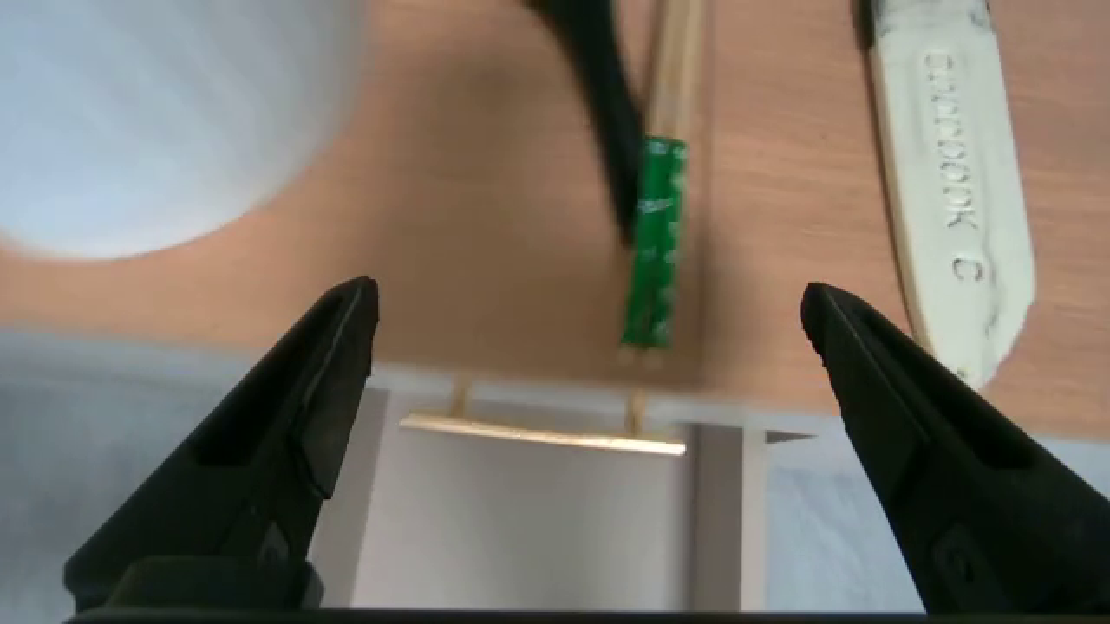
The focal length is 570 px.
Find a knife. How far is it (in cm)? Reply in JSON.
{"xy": [953, 191], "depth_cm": 20.9}
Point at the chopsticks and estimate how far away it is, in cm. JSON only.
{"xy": [659, 243], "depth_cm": 20.3}
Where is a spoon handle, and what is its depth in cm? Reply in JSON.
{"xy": [597, 104], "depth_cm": 21.6}
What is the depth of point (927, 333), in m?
0.199
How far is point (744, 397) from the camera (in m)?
0.200
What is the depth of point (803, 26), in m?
0.250
